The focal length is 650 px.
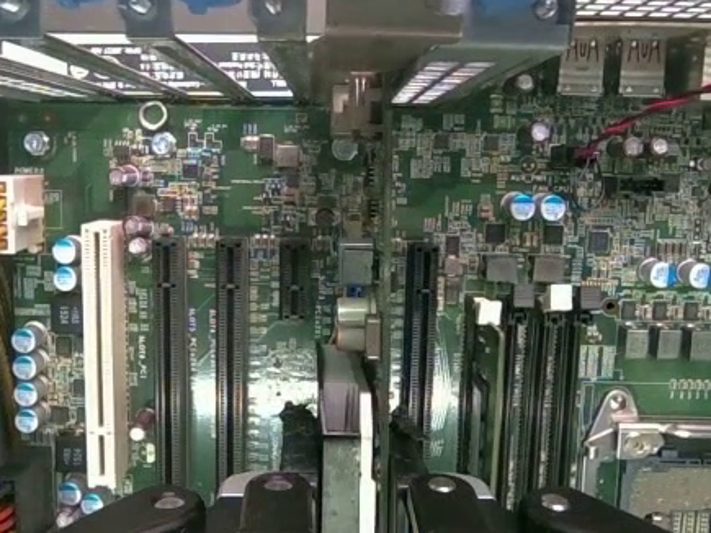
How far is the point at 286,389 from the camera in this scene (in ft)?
0.708

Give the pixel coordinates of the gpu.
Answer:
(347, 373)

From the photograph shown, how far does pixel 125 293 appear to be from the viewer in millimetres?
209

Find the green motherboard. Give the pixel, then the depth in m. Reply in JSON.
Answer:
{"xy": [272, 193], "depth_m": 0.207}

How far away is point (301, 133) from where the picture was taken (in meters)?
0.204

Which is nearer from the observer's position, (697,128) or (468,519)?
(468,519)

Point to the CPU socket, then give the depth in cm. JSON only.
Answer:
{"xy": [703, 463], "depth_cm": 22.3}

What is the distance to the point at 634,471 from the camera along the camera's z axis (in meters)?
0.223

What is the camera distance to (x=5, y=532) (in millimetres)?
195

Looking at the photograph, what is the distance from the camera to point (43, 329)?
0.209 m

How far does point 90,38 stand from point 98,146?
0.359ft

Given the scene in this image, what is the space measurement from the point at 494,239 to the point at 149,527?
147mm

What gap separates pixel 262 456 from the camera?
0.720ft

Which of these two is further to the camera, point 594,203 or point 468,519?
point 594,203

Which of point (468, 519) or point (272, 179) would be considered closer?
point (468, 519)

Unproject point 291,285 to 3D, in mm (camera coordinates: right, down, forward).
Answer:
(-21, 6, 208)

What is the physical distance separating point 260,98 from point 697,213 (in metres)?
0.145

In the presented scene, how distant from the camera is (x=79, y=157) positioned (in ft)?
0.664

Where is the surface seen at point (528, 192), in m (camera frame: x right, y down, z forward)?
(0.055, -0.024, 0.209)

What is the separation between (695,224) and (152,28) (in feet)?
0.607
